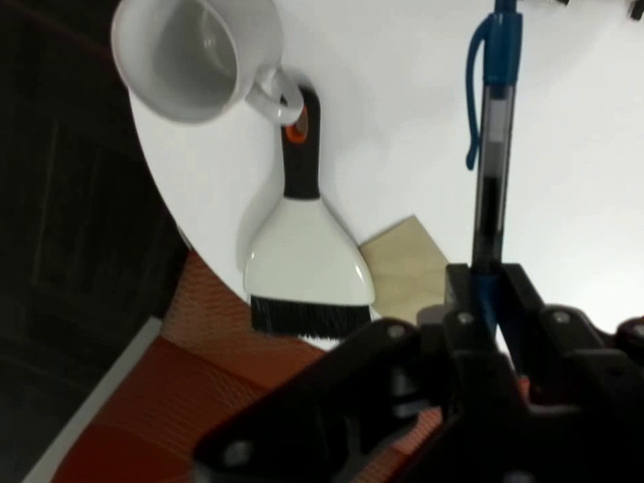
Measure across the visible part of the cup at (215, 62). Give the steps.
Physical size ~ 12.5 cm
Opposite edges: (115, 62), (280, 62)
Apparent size = 280 - 115 = 165 px
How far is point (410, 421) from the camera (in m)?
0.123
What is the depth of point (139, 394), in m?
0.858
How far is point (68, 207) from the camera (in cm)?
135.3
